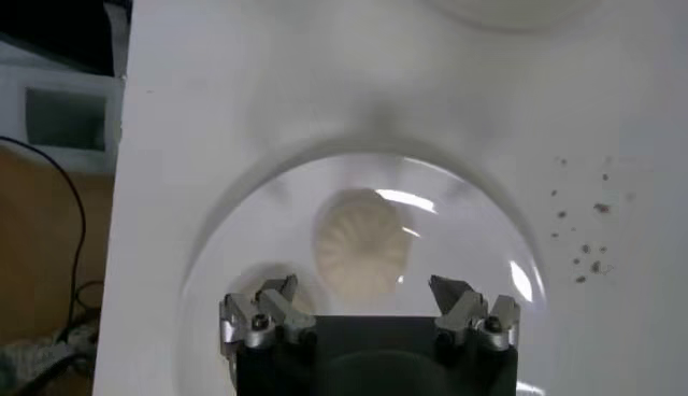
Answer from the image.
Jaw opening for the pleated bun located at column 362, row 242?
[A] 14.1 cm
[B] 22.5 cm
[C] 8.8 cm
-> C
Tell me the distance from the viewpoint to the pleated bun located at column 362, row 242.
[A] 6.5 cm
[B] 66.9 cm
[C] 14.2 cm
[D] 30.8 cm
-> D
